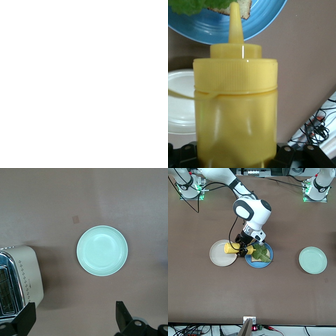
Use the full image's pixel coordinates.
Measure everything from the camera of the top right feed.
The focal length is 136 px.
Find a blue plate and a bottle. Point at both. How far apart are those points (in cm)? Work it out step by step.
Blue plate: pixel (207, 27), depth ≈ 20.6 cm
Bottle: pixel (237, 115), depth ≈ 7.0 cm
Offset in the image plane ≈ 11.9 cm
Depth offset = 20.6 − 7.0 = 13.6 cm
Distance = √(offset in the image plane² + depth offset²) = √(11.9² + 13.6²) = 18.1 cm
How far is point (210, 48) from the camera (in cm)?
8.4
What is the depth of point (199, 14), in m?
0.20
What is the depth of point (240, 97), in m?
0.07
